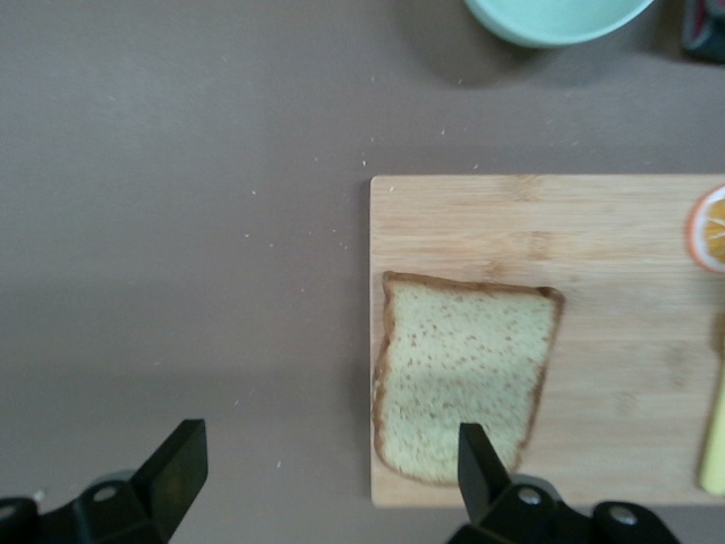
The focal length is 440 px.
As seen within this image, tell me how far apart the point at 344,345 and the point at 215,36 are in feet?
0.720

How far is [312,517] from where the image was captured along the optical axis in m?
0.340

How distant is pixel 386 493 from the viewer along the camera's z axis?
323 millimetres

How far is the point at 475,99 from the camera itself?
0.280 meters

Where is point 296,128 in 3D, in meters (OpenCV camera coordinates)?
(-0.045, -0.095, 0.285)

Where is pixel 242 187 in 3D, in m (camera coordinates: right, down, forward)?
(-0.082, -0.058, 0.293)

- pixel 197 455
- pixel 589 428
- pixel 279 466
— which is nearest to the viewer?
pixel 197 455

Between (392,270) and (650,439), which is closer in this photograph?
(392,270)

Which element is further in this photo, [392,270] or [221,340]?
[221,340]

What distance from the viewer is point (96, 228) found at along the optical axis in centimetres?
29.8

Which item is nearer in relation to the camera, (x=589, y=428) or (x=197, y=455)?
(x=197, y=455)

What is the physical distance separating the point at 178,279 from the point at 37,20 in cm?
18.2

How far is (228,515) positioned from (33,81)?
336 millimetres

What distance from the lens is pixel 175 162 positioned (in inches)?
11.41

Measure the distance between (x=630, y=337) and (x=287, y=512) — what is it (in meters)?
0.284

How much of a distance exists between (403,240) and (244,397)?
164 millimetres

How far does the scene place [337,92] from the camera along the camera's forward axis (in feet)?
0.921

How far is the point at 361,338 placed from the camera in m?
0.312

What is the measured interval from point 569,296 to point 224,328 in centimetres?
23.8

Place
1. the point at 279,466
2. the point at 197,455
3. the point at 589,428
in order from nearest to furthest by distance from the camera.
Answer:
the point at 197,455, the point at 589,428, the point at 279,466

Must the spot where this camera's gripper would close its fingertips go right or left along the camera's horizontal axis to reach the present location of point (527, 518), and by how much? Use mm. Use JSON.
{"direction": "right", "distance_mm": 47}

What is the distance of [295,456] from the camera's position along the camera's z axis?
0.330m

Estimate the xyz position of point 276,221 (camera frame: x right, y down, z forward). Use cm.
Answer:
(-6.0, -3.5, 29.7)

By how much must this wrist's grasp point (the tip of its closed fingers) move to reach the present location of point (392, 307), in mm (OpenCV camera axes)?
(29, -37, 129)

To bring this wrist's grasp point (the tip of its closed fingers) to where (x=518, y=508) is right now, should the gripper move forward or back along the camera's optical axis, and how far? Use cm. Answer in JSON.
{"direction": "back", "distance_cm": 6.3}

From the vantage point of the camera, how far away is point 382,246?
287 millimetres

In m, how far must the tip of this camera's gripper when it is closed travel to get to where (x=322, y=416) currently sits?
0.168
